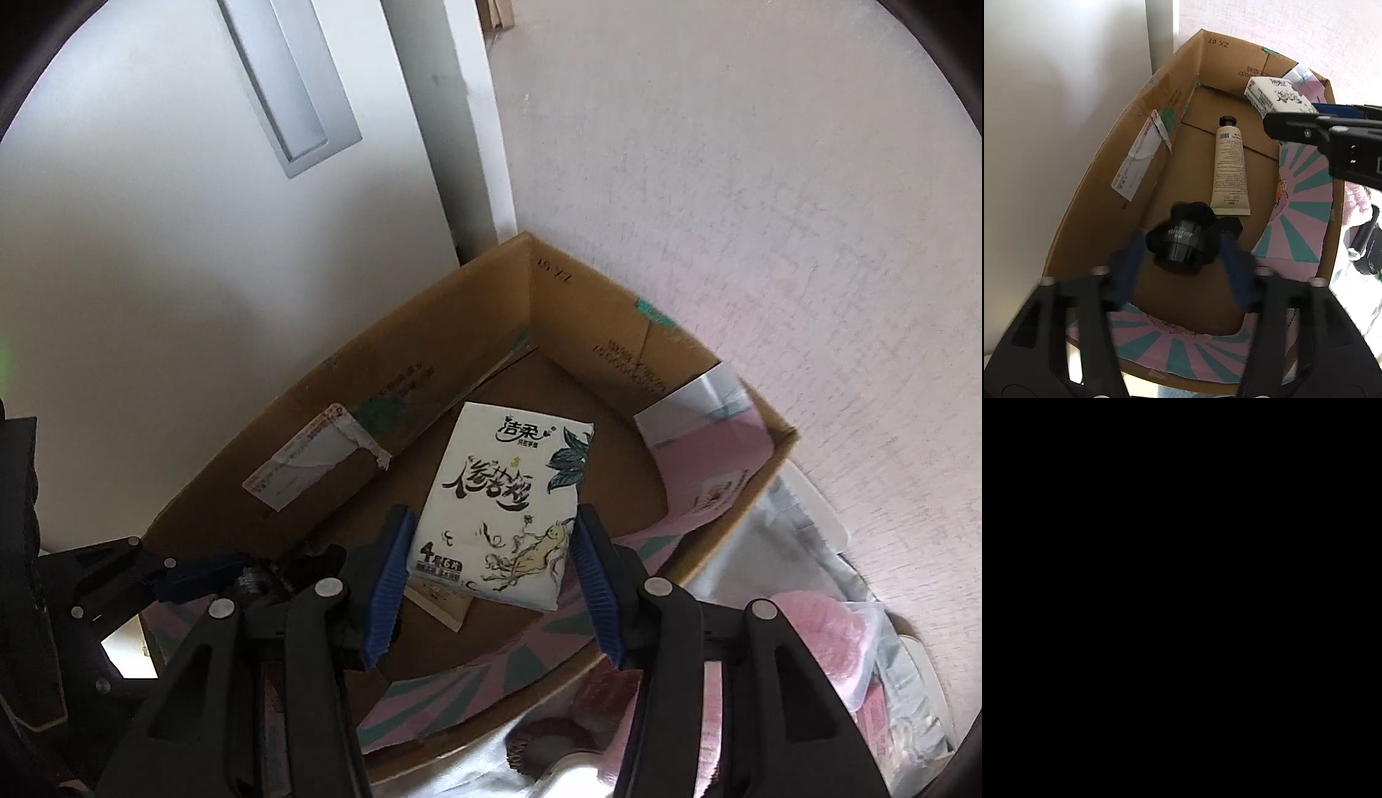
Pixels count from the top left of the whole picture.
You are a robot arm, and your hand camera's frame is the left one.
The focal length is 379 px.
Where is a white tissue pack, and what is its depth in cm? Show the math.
Location: (505, 504)
Endpoints: (431, 489), (573, 521)
Size in pixels = sqrt((573 - 431)**2 + (521 - 489)**2) = 146 px
Real size ~ 4.4 cm
Depth = focal length * real size / size in pixels = 379 * 4.4 / 146 = 11.4 cm
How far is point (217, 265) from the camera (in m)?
0.171
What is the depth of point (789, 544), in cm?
15.3
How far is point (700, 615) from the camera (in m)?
0.061
